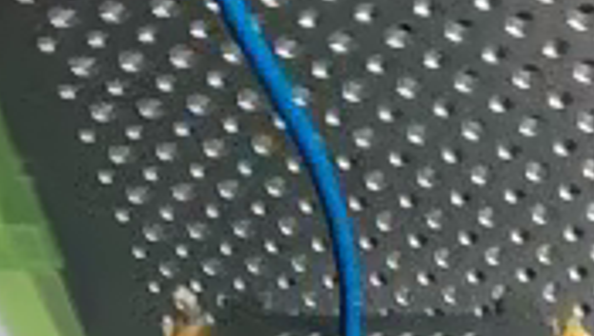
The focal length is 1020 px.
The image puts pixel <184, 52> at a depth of 14.8 inches.
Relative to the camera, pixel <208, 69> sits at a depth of 14.6 inches.
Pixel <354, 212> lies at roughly 15.6 inches from the camera.
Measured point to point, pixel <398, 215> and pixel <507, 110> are 2.5 inches apart.
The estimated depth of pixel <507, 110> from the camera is 13.9 inches.
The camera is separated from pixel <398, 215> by 15.4 inches.
